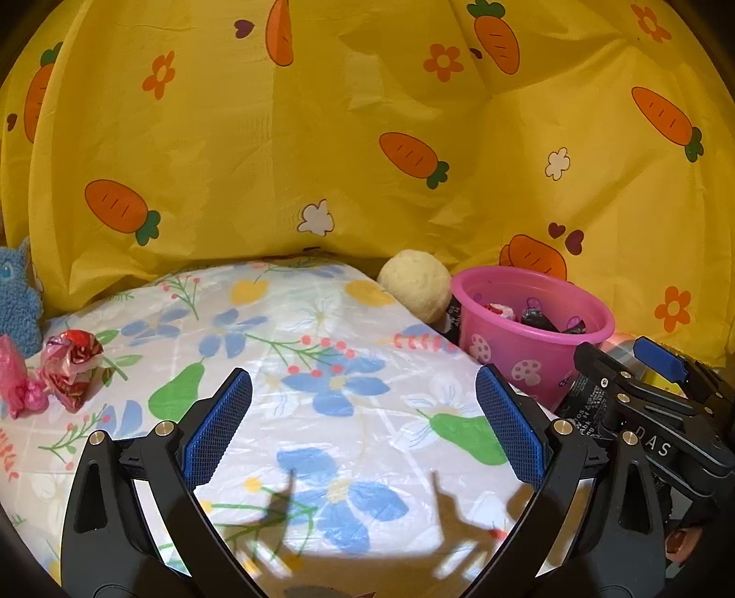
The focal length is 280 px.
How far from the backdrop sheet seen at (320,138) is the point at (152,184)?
Approx. 288 mm.
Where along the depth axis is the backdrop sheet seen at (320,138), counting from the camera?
Approx. 391 mm.
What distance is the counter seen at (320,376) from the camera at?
Approx. 279 mm.
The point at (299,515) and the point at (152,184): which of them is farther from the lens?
The point at (152,184).
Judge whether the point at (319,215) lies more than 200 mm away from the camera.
Yes.
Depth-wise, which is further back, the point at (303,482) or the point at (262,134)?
The point at (262,134).
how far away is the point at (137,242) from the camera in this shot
Approx. 366 mm.
